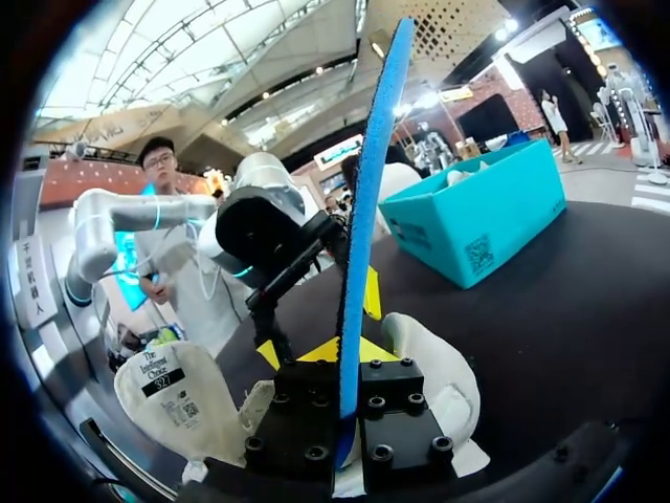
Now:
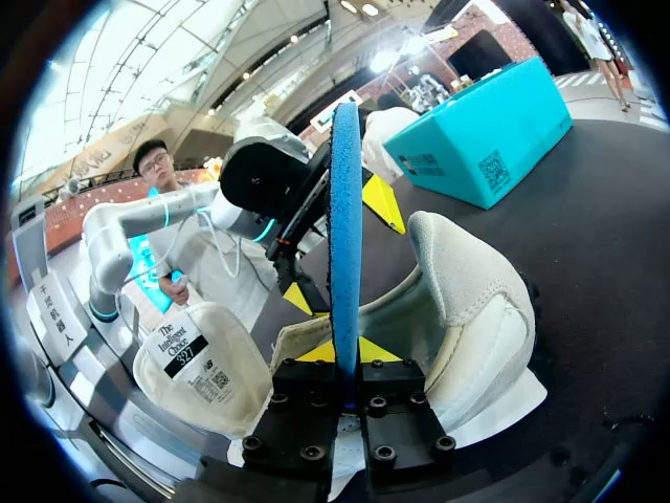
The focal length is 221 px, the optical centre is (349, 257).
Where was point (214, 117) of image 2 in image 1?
[225, 128]
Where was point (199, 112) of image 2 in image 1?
[214, 119]
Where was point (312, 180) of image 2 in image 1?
[304, 244]
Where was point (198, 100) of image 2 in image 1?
[216, 106]
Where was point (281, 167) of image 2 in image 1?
[276, 224]
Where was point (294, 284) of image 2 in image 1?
[269, 341]
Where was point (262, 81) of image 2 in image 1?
[279, 105]
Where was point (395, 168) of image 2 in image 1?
[385, 226]
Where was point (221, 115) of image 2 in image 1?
[232, 128]
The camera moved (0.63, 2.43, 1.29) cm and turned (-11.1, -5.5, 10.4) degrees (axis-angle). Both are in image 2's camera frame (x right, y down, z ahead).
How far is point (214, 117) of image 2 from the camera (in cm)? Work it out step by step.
Match in image 1: (225, 128)
Lens distortion: too large to triangulate
Estimated depth ≈ 441.3 cm
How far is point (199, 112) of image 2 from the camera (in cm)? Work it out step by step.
Match in image 1: (214, 119)
Lens distortion: too large to triangulate
Estimated depth ≈ 379.4 cm
